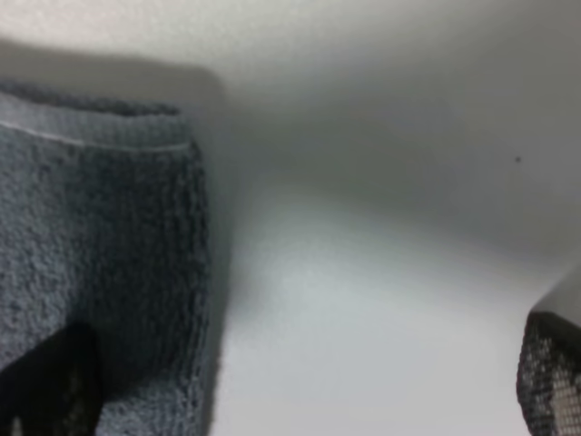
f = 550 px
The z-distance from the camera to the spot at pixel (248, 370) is 125 millimeters.
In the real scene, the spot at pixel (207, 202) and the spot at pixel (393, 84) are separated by 39 millimeters, point to point.
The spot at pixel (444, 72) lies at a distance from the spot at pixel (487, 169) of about 20 millimeters.
